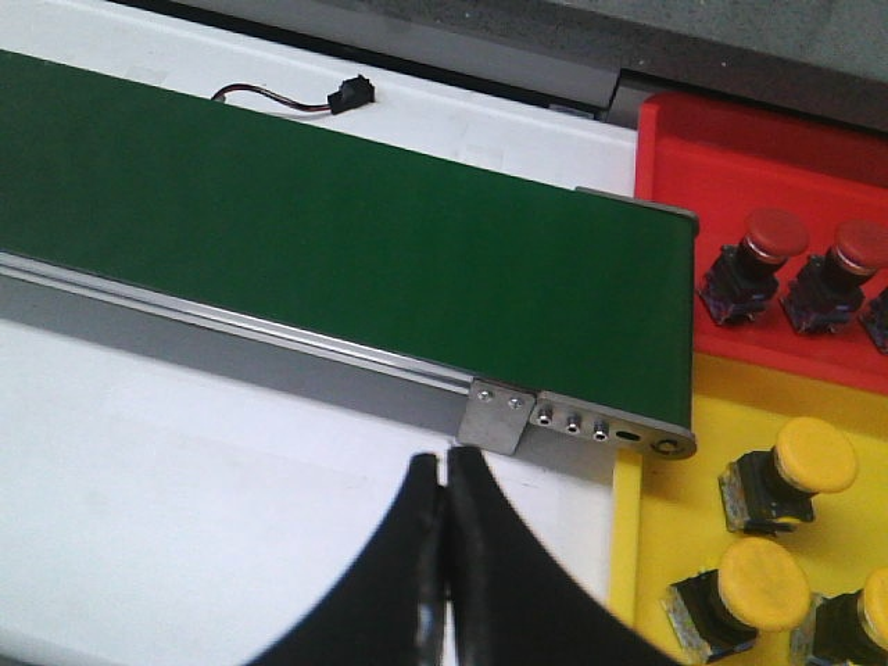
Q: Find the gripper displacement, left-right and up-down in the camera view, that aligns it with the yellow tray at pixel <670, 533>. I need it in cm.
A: right 12.5cm; down 17.2cm
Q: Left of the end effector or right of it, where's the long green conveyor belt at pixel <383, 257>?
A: left
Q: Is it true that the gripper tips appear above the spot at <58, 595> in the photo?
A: yes
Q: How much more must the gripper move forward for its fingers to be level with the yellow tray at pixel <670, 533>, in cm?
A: 21.0cm
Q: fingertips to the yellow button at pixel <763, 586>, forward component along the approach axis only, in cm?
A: 13.1cm
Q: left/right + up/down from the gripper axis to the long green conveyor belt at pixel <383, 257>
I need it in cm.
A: left 3.3cm; down 3.1cm
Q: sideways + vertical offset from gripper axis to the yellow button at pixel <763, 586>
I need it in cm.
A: right 13.5cm; down 13.7cm
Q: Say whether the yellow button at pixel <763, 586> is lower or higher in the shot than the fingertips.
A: lower
